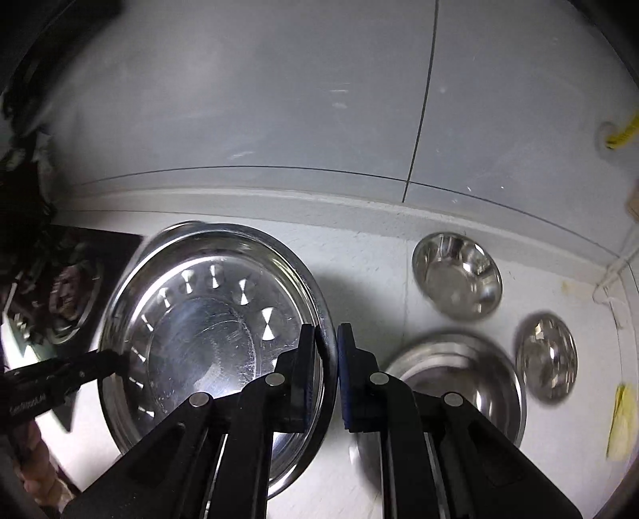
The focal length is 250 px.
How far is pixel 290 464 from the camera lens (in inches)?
3.37

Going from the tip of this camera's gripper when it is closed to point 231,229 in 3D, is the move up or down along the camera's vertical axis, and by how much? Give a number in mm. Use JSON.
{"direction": "up", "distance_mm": 60}

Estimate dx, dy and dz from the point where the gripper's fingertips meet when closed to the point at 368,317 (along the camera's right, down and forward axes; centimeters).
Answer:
(5.1, 1.7, 12.2)

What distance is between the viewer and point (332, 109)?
0.217 m

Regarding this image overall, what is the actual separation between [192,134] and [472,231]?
405 millimetres

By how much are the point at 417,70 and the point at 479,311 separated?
27.0cm

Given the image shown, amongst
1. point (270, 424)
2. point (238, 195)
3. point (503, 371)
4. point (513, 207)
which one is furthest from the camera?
point (238, 195)

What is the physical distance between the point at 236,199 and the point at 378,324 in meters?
0.259

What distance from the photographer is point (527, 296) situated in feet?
0.818

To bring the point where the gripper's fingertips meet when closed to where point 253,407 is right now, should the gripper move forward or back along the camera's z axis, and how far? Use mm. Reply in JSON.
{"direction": "back", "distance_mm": 67}

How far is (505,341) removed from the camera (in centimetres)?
22.2

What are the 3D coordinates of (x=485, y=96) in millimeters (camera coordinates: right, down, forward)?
(160, -164, 151)

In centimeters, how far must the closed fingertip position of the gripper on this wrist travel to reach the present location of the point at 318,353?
1.9

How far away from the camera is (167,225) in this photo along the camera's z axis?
1.124 feet

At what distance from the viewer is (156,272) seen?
15.0cm

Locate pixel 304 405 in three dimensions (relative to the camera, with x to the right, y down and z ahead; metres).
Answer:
(-0.005, 0.044, 0.068)

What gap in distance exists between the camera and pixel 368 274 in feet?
0.921

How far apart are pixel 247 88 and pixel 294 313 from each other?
244mm

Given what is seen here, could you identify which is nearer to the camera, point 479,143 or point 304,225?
point 479,143

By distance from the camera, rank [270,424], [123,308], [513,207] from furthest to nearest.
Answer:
[513,207], [123,308], [270,424]

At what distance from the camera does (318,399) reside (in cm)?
10.1

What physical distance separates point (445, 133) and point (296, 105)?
0.160m

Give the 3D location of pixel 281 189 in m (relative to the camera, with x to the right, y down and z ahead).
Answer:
(-0.053, -0.108, 0.324)

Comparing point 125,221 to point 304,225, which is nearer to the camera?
point 304,225

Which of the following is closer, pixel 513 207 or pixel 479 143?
pixel 479 143

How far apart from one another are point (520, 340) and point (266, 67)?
42.7 centimetres

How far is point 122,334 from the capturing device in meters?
0.126
